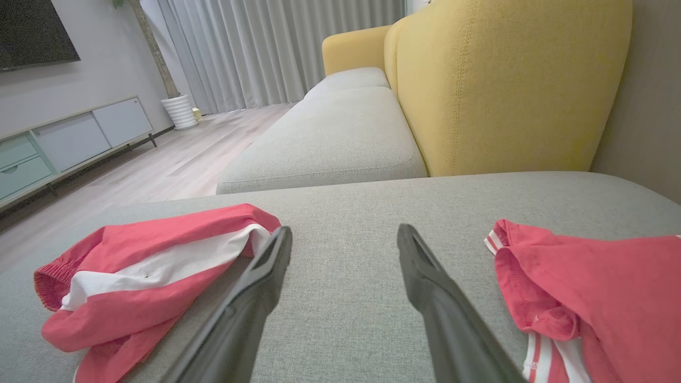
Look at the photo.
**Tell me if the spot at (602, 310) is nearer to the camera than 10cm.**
No

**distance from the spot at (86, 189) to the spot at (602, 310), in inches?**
Approximately 106.1in

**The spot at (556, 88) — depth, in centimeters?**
Approximately 43.1cm

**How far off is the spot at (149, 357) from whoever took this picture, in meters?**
Approximately 0.230m

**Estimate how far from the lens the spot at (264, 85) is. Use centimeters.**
Approximately 360.1cm

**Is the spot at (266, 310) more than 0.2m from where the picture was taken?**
No

